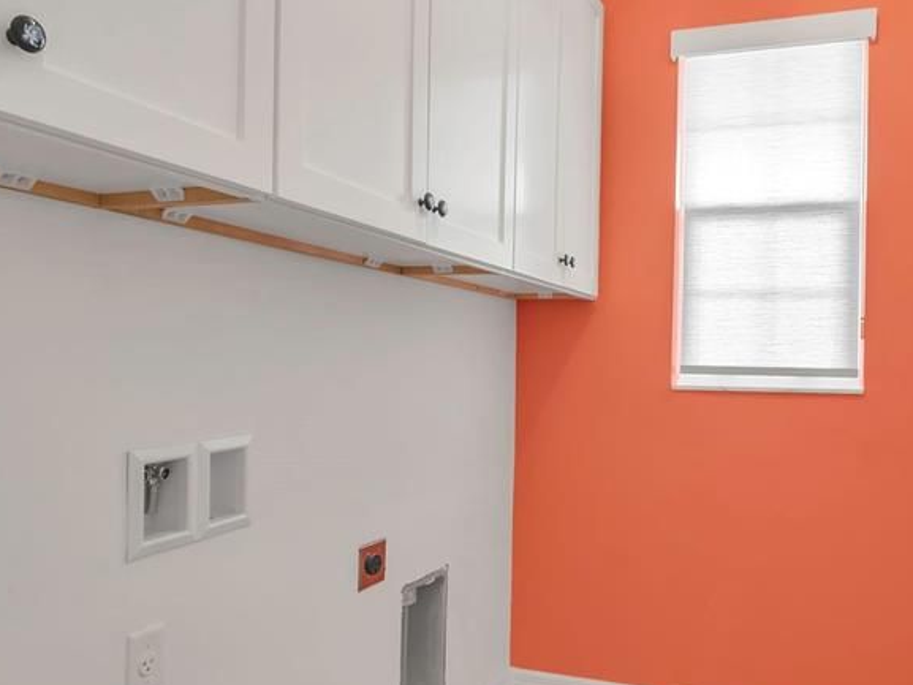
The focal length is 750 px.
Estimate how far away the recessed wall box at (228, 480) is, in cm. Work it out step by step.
Endpoints: (225, 439), (225, 529)
True size ~ 17.9 cm
Apparent size = 529 - 439 = 90 px
Depth = focal length * true size / apparent size = 750 * 17.9 / 90 = 149.2 cm
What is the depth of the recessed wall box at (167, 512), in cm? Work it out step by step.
Endpoints: (162, 449), (161, 551)
True size ~ 18.2 cm
Apparent size = sqrt((162 - 161)**2 + (551 - 449)**2) = 102 px
Depth = focal length * true size / apparent size = 750 * 18.2 / 102 = 133.8 cm
